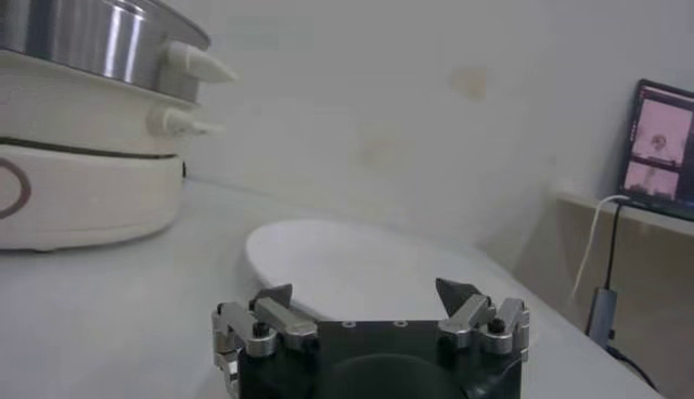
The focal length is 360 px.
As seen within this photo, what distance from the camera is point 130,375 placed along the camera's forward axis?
0.642ft

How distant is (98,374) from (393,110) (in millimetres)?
628

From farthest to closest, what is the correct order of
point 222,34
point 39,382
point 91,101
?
point 222,34 → point 91,101 → point 39,382

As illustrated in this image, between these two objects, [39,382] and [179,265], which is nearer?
[39,382]

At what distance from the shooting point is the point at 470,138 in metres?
0.727

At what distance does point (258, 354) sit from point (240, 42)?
2.256ft

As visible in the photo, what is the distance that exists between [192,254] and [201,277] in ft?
0.177

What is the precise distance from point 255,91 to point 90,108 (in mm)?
437

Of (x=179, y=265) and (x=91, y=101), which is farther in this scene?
(x=179, y=265)

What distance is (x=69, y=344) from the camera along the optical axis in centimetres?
20.9

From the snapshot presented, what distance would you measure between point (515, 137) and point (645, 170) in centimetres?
28.0

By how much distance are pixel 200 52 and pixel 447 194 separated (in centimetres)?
55.1

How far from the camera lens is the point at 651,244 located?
29.04 inches

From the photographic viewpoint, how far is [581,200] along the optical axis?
68.6cm

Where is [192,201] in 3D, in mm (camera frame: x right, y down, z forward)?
(-249, -8, 565)

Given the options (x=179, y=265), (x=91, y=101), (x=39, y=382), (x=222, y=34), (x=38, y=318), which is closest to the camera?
(x=39, y=382)

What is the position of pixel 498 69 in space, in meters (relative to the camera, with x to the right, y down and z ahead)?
(0.296, -0.271, 0.708)

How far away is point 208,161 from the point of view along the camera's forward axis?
2.318 ft

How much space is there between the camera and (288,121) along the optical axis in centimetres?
70.0

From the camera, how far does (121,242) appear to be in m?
0.358

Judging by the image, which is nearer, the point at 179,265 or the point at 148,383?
the point at 148,383

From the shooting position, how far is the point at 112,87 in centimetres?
28.3

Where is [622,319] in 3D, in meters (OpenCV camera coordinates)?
(0.600, 0.248, 0.776)
